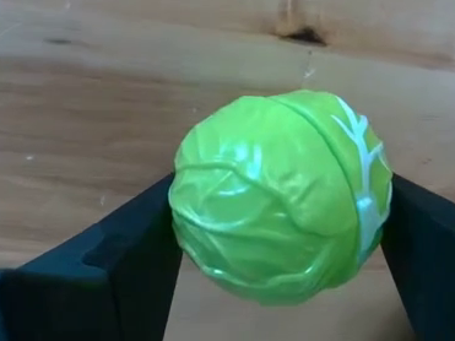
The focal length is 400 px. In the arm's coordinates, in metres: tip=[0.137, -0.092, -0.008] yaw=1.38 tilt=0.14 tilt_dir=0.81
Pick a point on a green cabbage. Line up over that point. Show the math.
Green cabbage: at (275, 198)
Spot straight below the gripper: (283, 190)
Gap right in the image: about -0.009 m
Gap up in the image: about 0.018 m
Image right, in the arm's axes = (cos(yaw), sin(yaw)) = (cos(1.38), sin(1.38)) = (0.190, 0.982)
Image up, in the arm's axes = (-sin(yaw), cos(yaw)) = (-0.982, 0.190)
Move = gap right * image right + gap up * image up = -0.009 * (0.190, 0.982) + 0.018 * (-0.982, 0.190) = (-0.019, -0.005) m
Goal = tip + move = (0.137, -0.092) + (-0.019, -0.005) = (0.118, -0.097) m
Length of the move = sqrt((-0.019)^2 + (-0.005)^2) = 0.01965 m
Lined up before the move (within 0.02 m)? 0.01965 < 0.02, so yes
